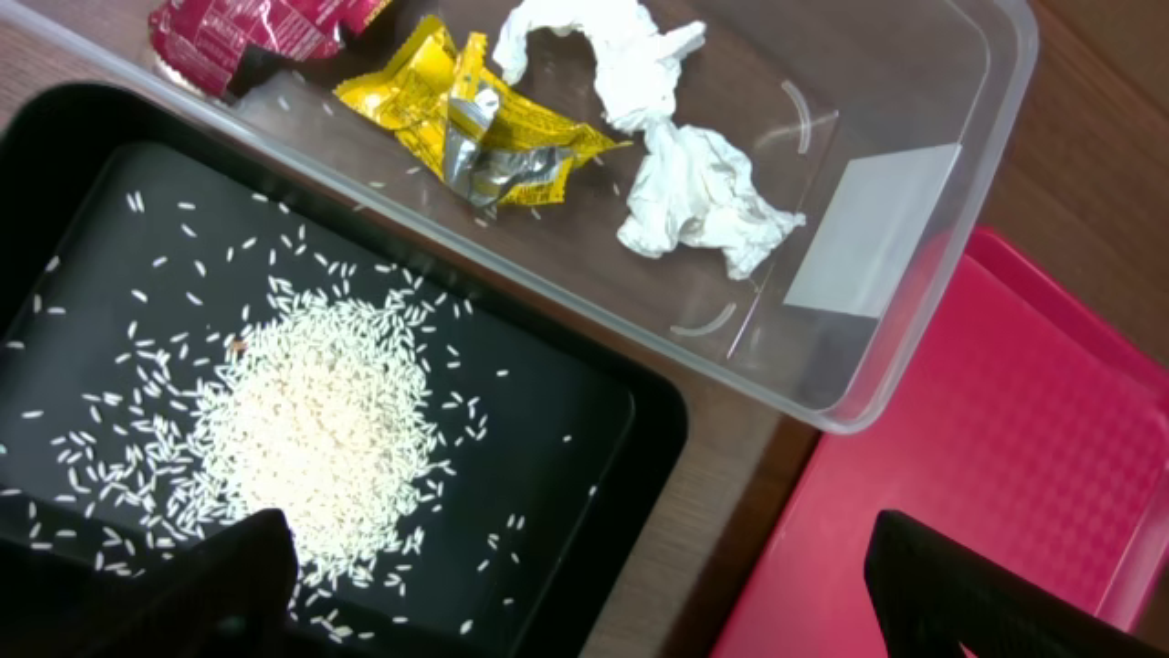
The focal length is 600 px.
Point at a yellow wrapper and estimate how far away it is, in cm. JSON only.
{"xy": [534, 143], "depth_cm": 24.7}
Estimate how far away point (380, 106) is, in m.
0.245
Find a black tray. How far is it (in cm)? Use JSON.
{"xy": [95, 147], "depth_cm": 22.0}
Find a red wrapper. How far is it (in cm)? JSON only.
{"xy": [205, 30], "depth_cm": 21.4}
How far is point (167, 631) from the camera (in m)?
0.068
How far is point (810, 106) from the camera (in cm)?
31.4
